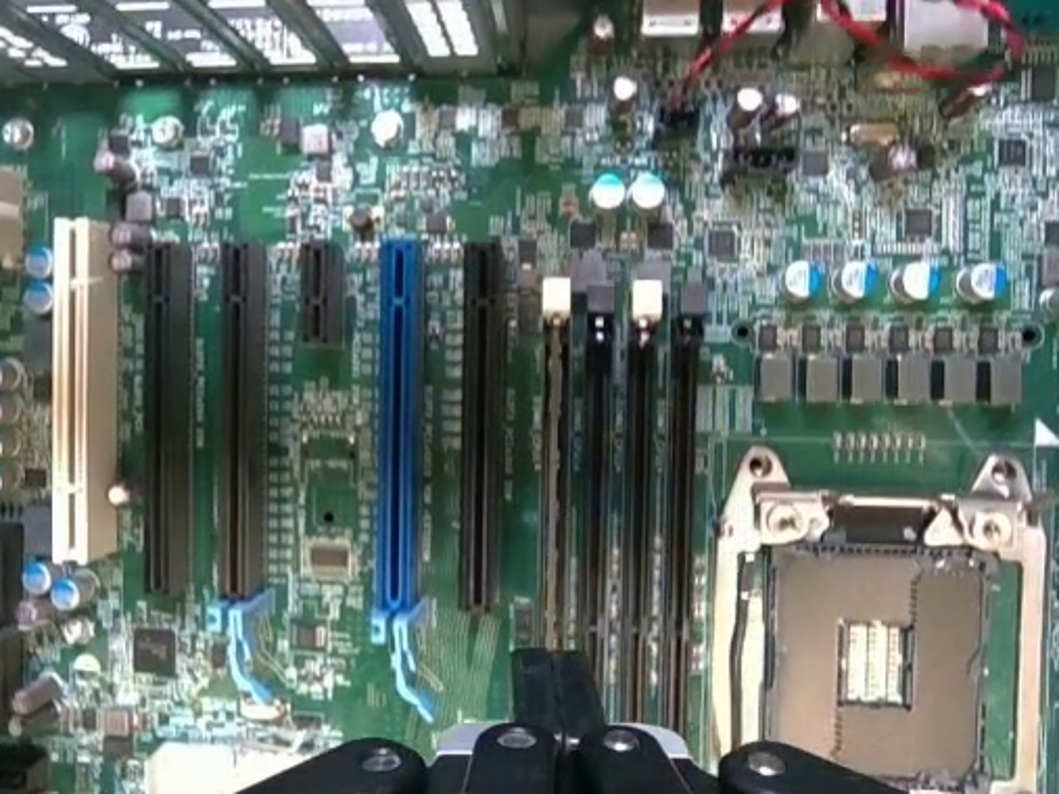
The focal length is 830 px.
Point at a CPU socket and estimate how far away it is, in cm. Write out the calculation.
Location: (851, 596)
Endpoints: (712, 629), (1042, 640)
Size in pixels = √((1042 − 712)² + (640 − 629)²) = 330 px
Physical size ≈ 7.8 cm
Distance from the camera = focal length × physical size / size in pixels = 830 × 7.8 / 330 = 19.6 cm
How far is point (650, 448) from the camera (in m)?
0.20
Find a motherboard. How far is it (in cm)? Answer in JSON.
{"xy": [418, 377], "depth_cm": 20.6}
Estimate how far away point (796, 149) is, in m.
0.19
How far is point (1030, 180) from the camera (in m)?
0.19
